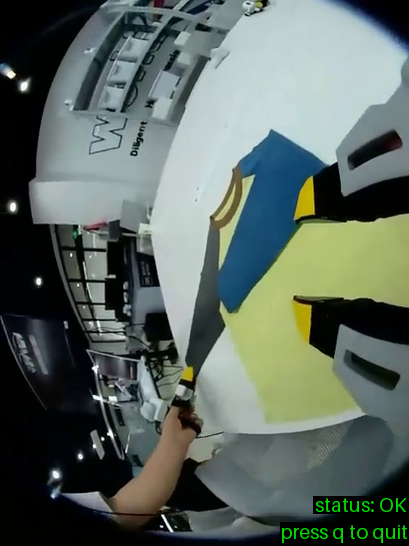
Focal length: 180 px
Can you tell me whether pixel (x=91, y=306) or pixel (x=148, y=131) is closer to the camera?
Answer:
Pixel (x=148, y=131), by the look of it.
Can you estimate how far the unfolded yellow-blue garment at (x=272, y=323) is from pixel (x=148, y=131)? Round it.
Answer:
About 269 centimeters, straight-line.
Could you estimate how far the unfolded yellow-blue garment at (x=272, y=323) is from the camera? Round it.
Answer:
That's 25 centimeters.
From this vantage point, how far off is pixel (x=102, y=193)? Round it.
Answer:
Approximately 204 centimeters.
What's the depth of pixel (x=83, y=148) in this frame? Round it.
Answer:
Maybe 163 centimeters.
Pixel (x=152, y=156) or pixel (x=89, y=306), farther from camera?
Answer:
Pixel (x=89, y=306).
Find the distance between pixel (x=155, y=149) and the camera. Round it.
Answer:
Maybe 210 centimeters.
